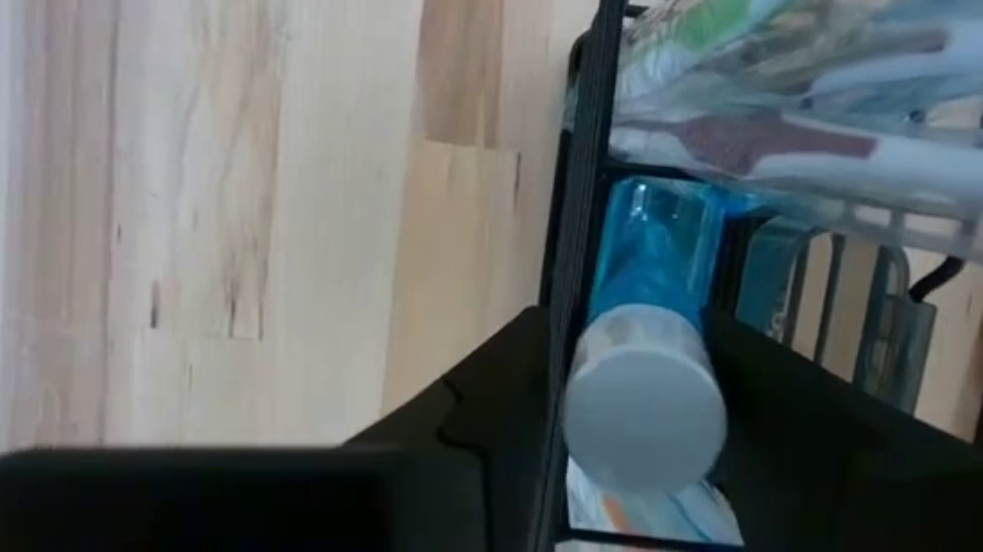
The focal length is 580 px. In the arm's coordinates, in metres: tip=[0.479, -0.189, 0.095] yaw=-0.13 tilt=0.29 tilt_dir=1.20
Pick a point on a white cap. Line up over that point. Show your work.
White cap: at (646, 418)
Spot straight below the gripper: (626, 330)
Gap right in the image ≈ -0.003 m
Gap up in the image ≈ -0.003 m
Image right, in the arm's axes = (cos(yaw), sin(yaw)) = (cos(-0.13), sin(-0.13)) = (0.992, -0.130)
Image up, in the arm's axes = (-sin(yaw), cos(yaw)) = (0.130, 0.992)
Move = gap right × image right + gap up × image up = -0.003 × (0.992, -0.130) + (-0.003) × (0.130, 0.992) = (-0.003, -0.003) m
Goal = tip + move = (0.479, -0.189) + (-0.003, -0.003) = (0.476, -0.192) m
Distance to move = √((-0.003)² + (-0.003)²) = 0.004 m
Lined up before the move (within 0.02 m)? 0.004 < 0.02, so yes
